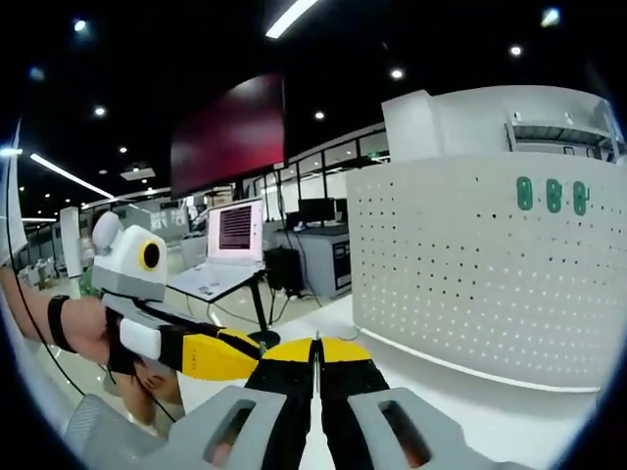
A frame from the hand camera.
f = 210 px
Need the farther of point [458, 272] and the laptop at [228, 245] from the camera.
The laptop at [228, 245].
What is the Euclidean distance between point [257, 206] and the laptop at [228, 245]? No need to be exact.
Approx. 0.2 m.
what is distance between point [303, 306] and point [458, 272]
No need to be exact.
Approx. 2.1 m.
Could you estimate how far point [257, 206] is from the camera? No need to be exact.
Approx. 0.7 m.
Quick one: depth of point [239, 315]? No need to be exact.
Approx. 2.1 m.
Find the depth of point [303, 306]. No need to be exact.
Approx. 2.2 m.
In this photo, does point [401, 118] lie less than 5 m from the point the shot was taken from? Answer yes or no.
Yes.
